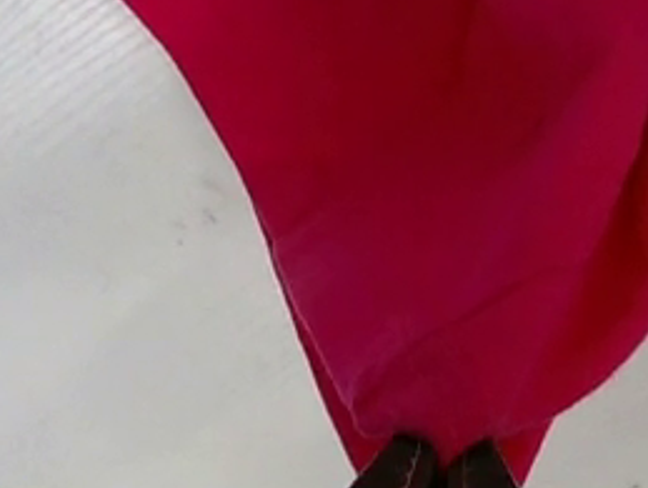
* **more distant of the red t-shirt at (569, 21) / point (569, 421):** point (569, 421)
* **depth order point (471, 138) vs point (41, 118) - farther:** point (41, 118)
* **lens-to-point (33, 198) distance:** 32.2 cm
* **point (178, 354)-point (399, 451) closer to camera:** point (399, 451)
